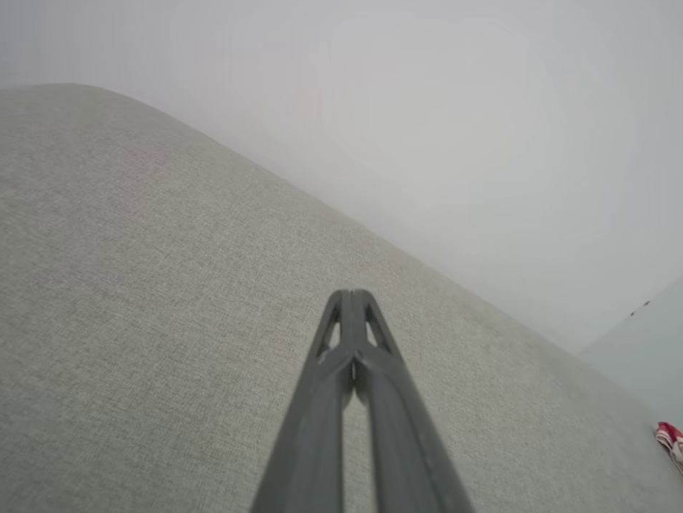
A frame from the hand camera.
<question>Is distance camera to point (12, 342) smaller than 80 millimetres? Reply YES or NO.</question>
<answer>NO</answer>
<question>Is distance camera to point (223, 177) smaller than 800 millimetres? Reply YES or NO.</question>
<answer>YES</answer>
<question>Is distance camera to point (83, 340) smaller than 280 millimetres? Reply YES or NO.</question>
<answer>YES</answer>
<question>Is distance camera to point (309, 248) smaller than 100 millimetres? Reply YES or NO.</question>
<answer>NO</answer>
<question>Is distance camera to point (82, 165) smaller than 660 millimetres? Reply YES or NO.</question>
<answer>YES</answer>
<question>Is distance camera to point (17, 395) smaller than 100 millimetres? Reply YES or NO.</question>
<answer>NO</answer>
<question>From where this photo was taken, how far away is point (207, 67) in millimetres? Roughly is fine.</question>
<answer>I'd say 521 millimetres.</answer>
